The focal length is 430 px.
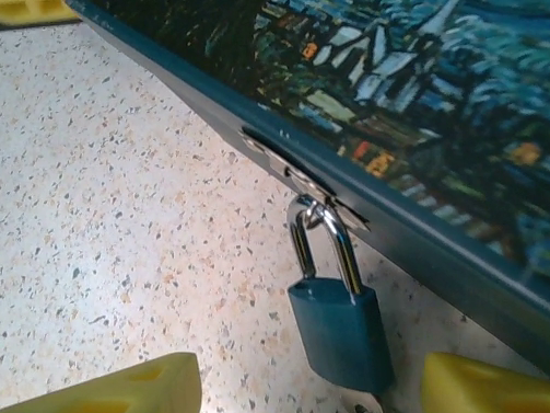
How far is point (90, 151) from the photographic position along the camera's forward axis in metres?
0.202

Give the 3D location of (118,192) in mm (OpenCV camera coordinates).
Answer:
(-65, -6, 184)

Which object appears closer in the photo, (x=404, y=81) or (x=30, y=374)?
(x=404, y=81)

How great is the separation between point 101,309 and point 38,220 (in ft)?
0.204

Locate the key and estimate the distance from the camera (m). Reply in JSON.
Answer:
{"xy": [371, 412], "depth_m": 0.113}

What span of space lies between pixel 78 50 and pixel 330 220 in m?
0.205

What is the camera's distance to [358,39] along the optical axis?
0.068 metres

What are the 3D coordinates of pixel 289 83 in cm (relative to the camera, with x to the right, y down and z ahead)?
(0.2, -2.0, 7.1)

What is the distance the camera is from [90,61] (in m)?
0.228

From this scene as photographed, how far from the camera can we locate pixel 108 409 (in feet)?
0.242

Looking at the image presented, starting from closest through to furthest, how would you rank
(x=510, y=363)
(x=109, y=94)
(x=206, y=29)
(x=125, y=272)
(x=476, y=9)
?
(x=476, y=9) < (x=206, y=29) < (x=510, y=363) < (x=125, y=272) < (x=109, y=94)

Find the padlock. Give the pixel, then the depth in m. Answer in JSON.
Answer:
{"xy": [340, 325], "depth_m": 0.100}

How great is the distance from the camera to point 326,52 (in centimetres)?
7.0

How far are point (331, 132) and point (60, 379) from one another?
150 millimetres

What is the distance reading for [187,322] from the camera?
0.147 meters

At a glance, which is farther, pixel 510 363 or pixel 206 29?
pixel 510 363

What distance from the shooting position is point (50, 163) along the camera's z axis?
0.690 ft

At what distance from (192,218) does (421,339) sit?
9.2 cm

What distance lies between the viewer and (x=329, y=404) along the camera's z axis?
0.388 feet
